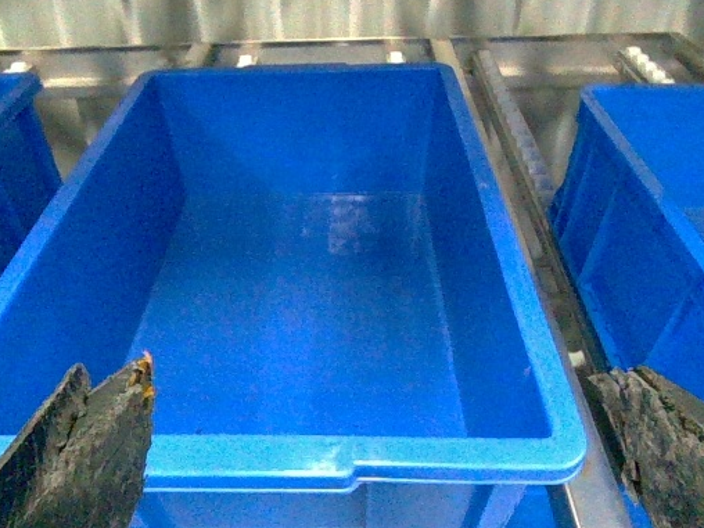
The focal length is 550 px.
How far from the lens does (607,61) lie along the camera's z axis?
103.6 cm

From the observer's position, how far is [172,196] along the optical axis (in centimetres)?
68.6

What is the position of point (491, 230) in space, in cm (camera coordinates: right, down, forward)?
(10.6, -2.5, 42.2)

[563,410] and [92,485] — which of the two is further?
[563,410]

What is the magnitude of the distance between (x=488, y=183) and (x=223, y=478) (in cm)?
32.7

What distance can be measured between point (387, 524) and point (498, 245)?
205 mm

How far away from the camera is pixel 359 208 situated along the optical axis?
72.9 cm

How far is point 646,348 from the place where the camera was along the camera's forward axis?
46.4cm

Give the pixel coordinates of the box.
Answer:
(315, 451)

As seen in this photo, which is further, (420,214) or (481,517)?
(420,214)

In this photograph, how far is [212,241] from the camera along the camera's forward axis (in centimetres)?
67.3

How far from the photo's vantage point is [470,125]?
0.55 m

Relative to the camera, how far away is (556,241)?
628 millimetres

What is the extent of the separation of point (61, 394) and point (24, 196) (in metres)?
0.65

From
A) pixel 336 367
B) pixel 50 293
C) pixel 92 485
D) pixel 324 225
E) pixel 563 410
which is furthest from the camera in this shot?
pixel 324 225

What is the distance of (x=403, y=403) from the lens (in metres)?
0.49

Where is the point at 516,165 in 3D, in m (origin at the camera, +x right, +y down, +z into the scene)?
(0.219, -0.132, 0.739)

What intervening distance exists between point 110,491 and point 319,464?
188mm
